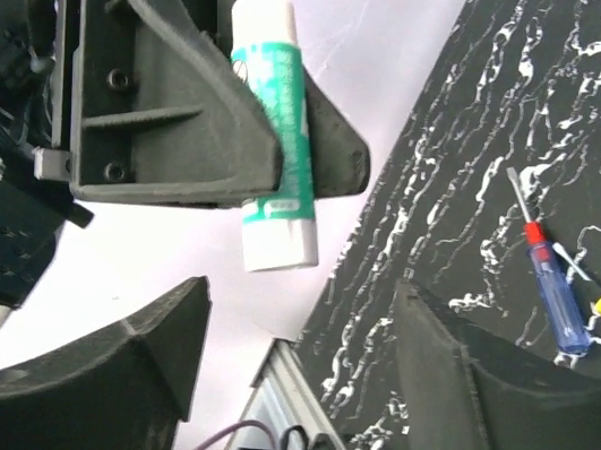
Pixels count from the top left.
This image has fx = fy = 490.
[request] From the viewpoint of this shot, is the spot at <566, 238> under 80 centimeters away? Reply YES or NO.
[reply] YES.
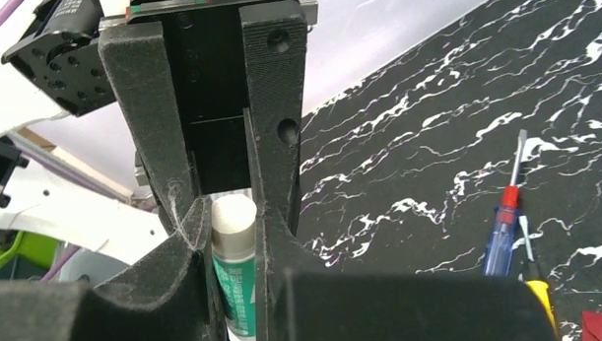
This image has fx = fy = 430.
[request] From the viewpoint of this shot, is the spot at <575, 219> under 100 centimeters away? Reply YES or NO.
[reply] YES.
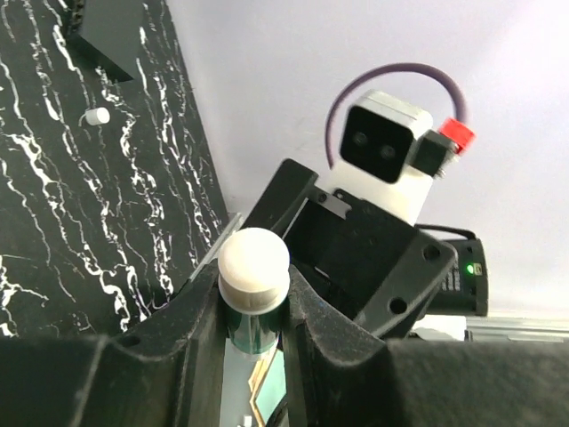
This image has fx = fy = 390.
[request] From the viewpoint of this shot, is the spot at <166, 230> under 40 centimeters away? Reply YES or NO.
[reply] NO.
